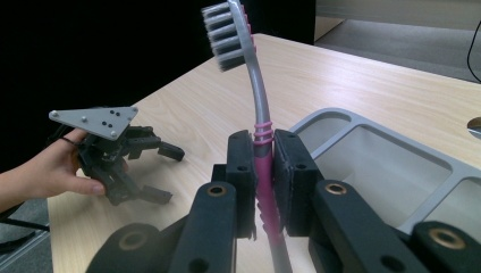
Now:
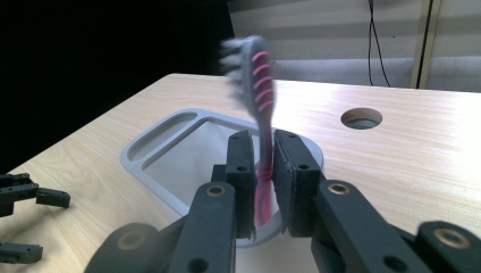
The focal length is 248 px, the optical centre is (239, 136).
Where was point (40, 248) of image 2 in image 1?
[170, 195]
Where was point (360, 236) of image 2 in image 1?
on the gripper
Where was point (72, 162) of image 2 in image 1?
[173, 115]
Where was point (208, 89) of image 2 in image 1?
[302, 60]
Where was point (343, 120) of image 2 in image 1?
[468, 126]
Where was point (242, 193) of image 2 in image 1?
on the gripper
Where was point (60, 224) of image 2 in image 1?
[177, 175]
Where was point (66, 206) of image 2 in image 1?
[179, 159]
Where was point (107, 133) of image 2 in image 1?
[201, 92]
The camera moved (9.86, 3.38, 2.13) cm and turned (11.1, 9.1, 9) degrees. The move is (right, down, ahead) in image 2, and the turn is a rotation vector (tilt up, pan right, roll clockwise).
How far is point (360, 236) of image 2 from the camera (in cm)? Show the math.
Same point in image 1: it moves with the camera, so can't triangulate
Depth ≈ 5.2 cm
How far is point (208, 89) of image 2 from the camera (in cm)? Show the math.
Same point in image 1: (302, 60)
Lens distortion: small
Corrected for the turn = (302, 60) rotated by (-11.1, -9.1, -9) degrees = (252, 106)
Parallax in x = 252 − 208 = 44 px
Pixels from centre = 252 − 239 = 13 px
Depth = (focal length × move right − pixels from centre × move ahead) ÷ parallax = (248 × 9.86 − 13 × 2.13) ÷ 44 = (2445.28 − 27.69) ÷ 44 = 2417.59 ÷ 44 = 54.9 cm
